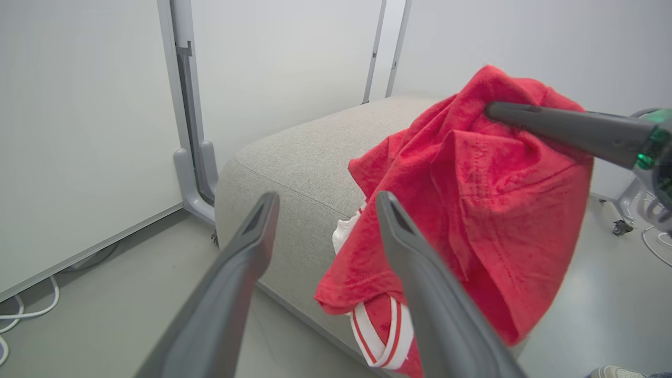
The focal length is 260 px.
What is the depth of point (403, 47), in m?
1.349
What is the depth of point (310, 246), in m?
0.389
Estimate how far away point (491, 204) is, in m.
0.145
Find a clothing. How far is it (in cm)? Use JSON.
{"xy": [489, 184], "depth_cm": 14.8}
